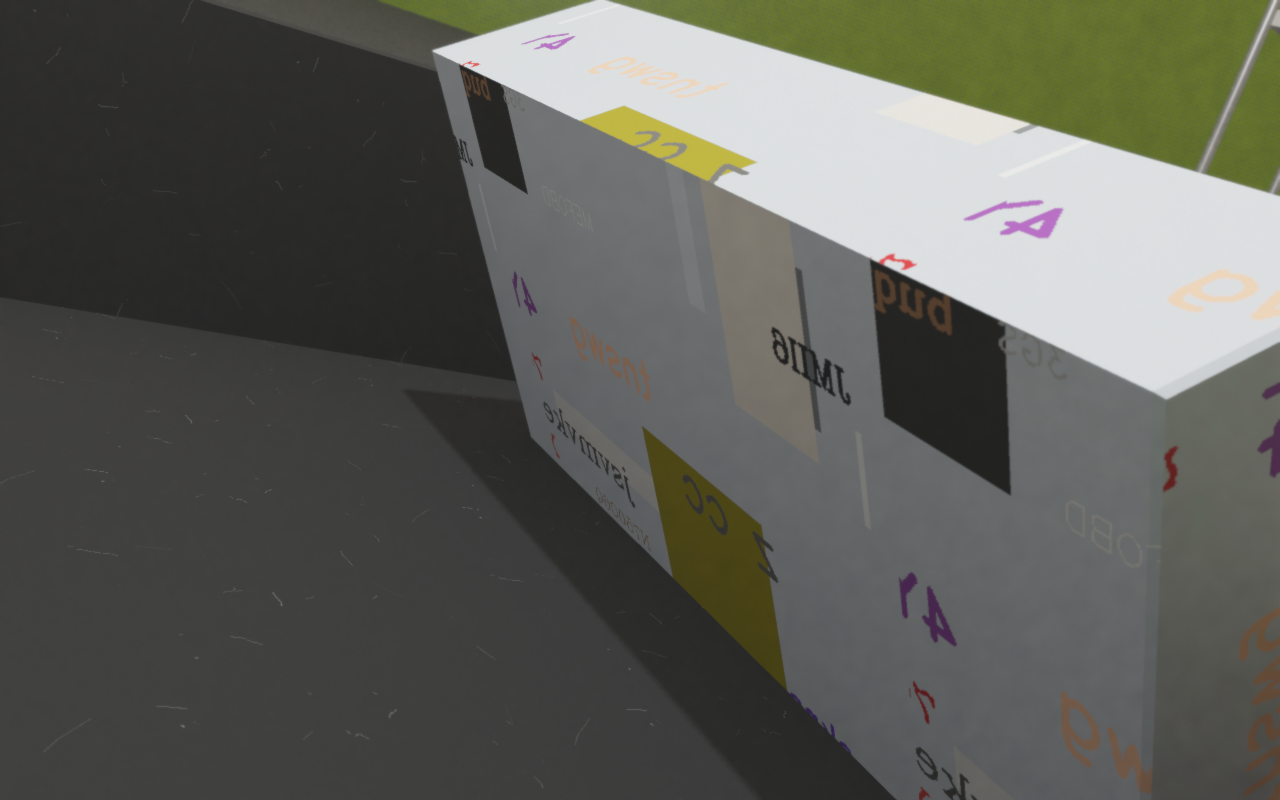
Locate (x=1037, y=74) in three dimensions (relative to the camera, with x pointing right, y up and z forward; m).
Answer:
(1.060, 0.868, 3.448)

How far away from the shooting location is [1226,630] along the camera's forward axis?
0.432 feet

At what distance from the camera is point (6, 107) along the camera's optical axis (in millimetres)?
264

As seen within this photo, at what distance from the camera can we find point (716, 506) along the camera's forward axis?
21.5 cm

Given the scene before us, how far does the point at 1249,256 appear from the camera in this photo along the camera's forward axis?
13.0 cm

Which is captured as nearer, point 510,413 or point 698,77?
point 698,77

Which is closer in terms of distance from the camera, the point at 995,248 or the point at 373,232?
the point at 995,248

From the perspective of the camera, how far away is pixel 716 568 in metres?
0.227

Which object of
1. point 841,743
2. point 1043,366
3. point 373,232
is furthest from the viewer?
point 373,232

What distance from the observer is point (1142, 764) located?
0.444 ft

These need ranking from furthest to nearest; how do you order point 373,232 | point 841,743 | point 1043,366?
point 373,232, point 841,743, point 1043,366

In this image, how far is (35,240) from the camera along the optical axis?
276mm

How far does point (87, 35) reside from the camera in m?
0.266

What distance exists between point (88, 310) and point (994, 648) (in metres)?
0.217

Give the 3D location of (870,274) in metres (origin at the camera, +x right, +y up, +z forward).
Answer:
(0.026, 0.014, 0.146)

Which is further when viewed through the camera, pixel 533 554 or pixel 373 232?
pixel 373 232

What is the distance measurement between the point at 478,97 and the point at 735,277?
90mm

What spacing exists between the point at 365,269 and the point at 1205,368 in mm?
233

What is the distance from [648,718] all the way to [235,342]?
0.507ft

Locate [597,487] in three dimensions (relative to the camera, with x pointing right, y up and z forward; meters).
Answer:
(-0.009, -0.018, 0.272)

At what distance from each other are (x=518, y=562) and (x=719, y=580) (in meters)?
0.036

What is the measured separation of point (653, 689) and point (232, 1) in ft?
4.728

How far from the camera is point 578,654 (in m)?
0.207
